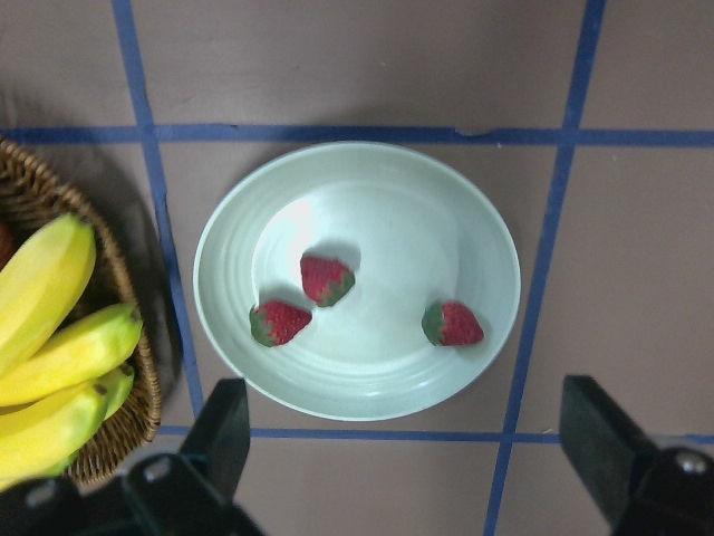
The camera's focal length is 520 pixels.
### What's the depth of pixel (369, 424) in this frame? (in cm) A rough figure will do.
40 centimetres

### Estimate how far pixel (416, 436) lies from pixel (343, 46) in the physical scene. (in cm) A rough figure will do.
28 centimetres

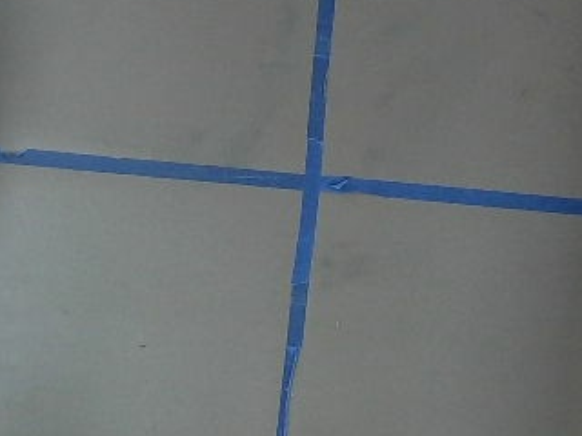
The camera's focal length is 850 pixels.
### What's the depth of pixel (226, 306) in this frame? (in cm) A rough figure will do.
51 centimetres

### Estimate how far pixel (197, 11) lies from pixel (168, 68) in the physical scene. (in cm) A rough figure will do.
4 centimetres

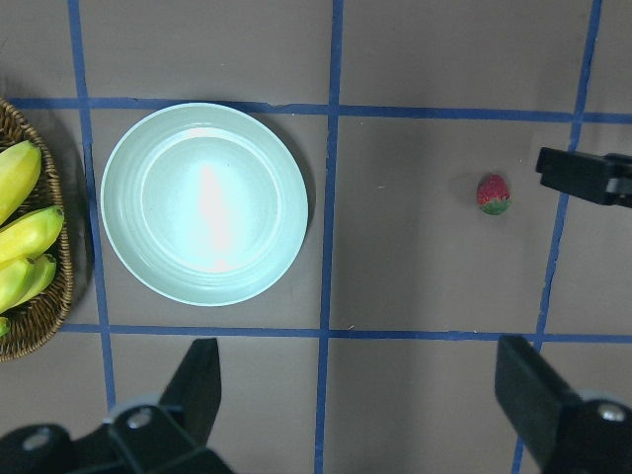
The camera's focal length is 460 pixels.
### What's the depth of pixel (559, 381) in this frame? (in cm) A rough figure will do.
11 centimetres

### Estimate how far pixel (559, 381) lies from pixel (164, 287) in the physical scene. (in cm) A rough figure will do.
41 centimetres

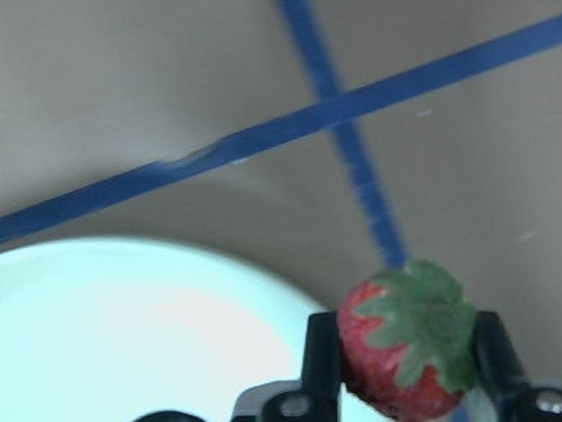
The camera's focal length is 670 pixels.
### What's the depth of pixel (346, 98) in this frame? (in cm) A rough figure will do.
21 centimetres

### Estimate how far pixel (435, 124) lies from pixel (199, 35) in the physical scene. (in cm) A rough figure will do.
8 centimetres

